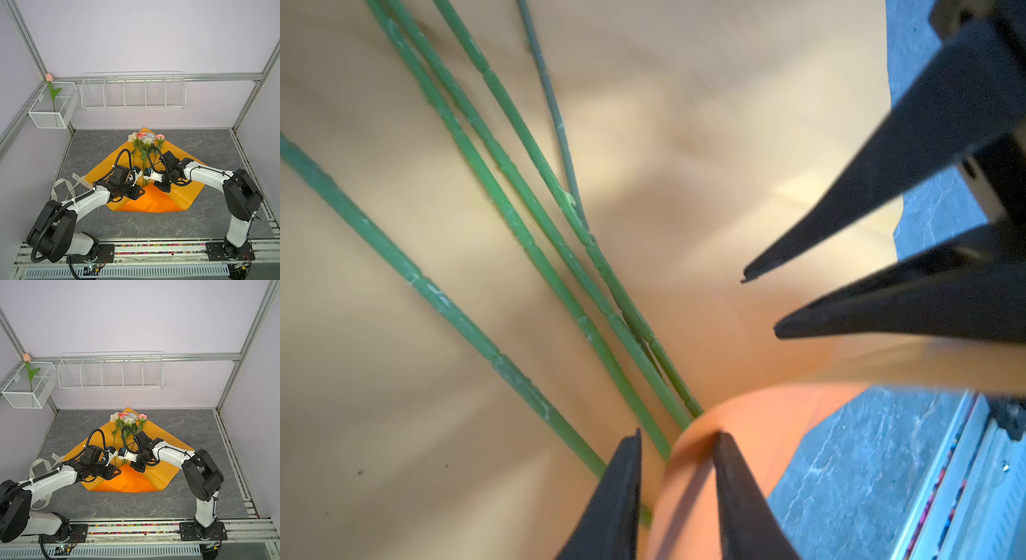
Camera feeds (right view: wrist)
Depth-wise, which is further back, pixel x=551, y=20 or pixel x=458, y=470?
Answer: pixel x=551, y=20
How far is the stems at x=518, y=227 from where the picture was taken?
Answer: about 13.5 centimeters
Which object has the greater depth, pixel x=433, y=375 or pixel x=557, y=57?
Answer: pixel x=557, y=57
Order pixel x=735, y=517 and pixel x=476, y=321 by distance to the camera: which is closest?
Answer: pixel x=735, y=517
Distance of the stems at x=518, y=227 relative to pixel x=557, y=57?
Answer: about 8.1 centimeters
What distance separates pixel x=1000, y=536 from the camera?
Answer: about 26.6 centimeters
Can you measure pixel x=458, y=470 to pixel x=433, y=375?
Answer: about 3.4 centimeters
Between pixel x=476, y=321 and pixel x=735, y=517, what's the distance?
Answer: about 11.2 centimeters
